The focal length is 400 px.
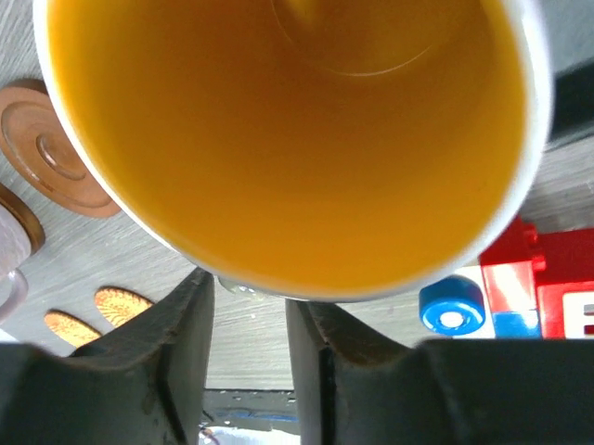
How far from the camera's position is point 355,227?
3.83 inches

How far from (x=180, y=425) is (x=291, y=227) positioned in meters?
0.053

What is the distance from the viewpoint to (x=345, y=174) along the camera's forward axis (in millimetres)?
114

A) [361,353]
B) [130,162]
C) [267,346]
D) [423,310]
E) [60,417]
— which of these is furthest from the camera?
[267,346]

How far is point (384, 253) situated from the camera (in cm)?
8.7

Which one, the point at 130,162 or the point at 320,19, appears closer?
the point at 130,162

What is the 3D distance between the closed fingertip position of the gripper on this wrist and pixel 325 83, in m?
0.080

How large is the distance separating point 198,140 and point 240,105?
0.079 feet

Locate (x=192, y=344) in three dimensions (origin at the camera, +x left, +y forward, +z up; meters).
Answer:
(0.028, 0.105, -0.033)

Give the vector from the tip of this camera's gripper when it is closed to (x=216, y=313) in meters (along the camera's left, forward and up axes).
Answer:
(0.058, 0.227, -0.067)

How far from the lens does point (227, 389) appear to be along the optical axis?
1.678 ft

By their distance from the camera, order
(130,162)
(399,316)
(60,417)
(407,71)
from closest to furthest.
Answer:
(60,417) < (130,162) < (407,71) < (399,316)

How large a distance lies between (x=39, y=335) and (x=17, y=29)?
56.4 cm

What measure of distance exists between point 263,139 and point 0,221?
323 millimetres

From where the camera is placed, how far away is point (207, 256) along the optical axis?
0.093 m

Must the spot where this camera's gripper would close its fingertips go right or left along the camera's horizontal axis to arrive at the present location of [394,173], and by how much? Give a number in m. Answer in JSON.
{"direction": "right", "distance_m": 0.043}

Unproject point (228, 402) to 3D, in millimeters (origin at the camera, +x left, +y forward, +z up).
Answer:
(94, 542, -249)

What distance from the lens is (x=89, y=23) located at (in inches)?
3.28

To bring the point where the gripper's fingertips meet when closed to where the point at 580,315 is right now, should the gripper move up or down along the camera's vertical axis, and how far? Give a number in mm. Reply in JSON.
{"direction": "down", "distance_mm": 20}

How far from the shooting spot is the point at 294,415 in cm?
49.1

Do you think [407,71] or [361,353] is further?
[407,71]

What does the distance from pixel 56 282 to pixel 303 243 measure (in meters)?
0.452

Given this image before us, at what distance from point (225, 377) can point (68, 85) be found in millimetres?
455

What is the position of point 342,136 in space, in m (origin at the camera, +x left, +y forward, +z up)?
(-0.014, 0.132, 0.028)

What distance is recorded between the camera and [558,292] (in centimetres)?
17.8

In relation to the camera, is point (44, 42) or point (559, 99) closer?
point (44, 42)

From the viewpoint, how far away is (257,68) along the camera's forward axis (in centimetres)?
14.0
